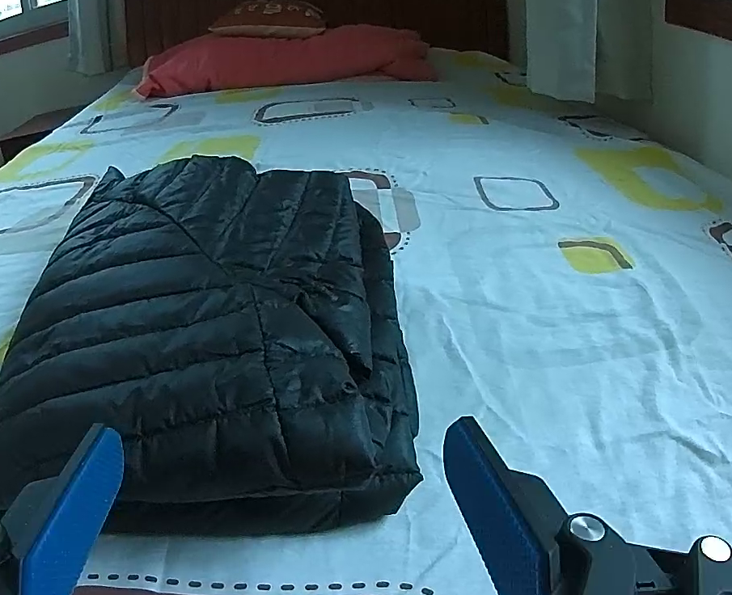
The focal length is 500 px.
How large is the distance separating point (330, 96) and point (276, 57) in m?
0.304

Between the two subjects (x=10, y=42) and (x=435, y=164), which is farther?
(x=10, y=42)

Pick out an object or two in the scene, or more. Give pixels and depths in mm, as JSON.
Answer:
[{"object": "jacket", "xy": [214, 339], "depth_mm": 249}, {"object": "red pillow", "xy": [286, 62], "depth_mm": 1277}]

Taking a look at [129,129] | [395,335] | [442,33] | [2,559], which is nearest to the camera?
[2,559]

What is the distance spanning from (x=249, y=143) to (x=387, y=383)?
667mm

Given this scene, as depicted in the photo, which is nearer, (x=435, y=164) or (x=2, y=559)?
(x=2, y=559)

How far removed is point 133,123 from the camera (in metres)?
1.010

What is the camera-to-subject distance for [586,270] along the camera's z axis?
19.51 inches

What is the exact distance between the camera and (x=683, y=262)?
20.02 inches

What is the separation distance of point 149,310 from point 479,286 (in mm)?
309

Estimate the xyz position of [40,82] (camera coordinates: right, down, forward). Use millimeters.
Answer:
(-1312, -918, 1603)

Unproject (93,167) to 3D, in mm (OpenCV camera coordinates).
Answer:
(-474, -235, 763)

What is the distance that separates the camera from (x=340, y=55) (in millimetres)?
1292

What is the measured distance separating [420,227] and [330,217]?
22.7 cm

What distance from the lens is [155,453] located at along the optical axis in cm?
20.8

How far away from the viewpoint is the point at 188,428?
0.211 metres

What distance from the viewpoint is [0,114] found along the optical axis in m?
1.630

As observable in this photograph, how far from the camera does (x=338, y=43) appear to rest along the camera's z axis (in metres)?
1.311
